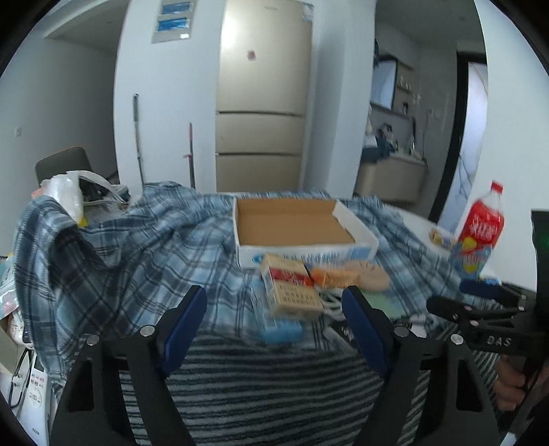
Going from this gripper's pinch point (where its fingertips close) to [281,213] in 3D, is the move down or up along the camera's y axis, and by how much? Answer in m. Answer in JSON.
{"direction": "up", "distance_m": 0.075}

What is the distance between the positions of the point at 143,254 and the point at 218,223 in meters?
0.167

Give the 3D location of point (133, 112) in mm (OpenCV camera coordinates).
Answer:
(-1128, -952, 1207)

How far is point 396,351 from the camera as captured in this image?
0.199 ft

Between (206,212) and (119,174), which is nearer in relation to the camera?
(206,212)

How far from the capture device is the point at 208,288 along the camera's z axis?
10.65 inches

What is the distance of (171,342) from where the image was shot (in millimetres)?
63

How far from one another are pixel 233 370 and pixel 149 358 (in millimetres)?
118

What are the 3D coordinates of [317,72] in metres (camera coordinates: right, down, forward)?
(0.355, -1.326, 1.362)

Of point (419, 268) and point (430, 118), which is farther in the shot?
point (430, 118)

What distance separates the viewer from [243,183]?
1.253m

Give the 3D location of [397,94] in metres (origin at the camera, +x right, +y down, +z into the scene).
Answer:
(1.238, -1.377, 1.522)

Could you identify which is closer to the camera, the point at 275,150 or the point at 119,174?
the point at 275,150

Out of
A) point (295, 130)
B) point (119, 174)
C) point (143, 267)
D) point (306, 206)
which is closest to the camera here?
point (143, 267)

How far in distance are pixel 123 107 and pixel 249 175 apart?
1.275 meters

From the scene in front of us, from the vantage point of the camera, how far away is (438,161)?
1.518m

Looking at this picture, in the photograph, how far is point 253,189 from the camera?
1287mm

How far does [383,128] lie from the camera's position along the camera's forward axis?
1592 millimetres

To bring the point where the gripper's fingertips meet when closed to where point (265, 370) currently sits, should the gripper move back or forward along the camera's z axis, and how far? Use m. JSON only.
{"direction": "forward", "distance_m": 0.023}

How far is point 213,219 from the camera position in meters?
0.422

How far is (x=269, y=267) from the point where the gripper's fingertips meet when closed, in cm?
11.3

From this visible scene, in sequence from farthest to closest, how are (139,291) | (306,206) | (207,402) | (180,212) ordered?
(306,206)
(180,212)
(139,291)
(207,402)

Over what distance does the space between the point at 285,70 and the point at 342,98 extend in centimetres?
44.2

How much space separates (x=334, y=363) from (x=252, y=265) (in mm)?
180

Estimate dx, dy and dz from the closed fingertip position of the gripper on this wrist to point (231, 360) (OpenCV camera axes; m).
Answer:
(-0.037, 0.076, 0.025)

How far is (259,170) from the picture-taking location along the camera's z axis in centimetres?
122.6

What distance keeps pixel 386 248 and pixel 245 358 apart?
13.86 inches
